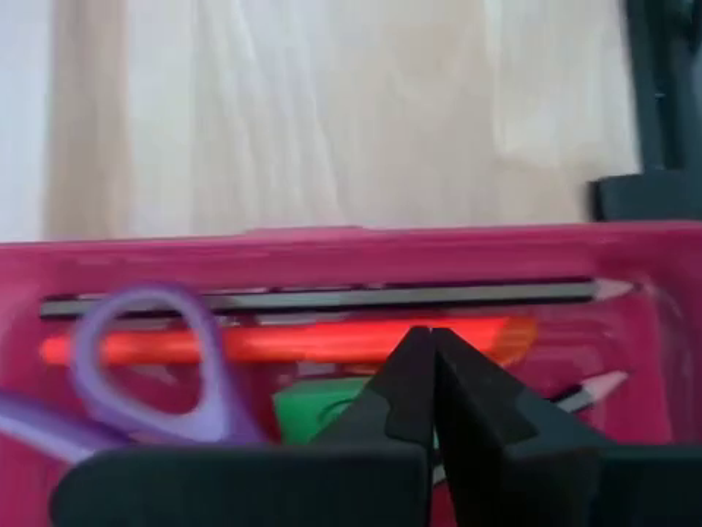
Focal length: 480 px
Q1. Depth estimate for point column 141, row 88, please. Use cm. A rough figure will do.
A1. about 16 cm

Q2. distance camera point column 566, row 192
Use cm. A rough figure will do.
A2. about 14 cm

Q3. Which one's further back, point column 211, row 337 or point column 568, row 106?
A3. point column 568, row 106

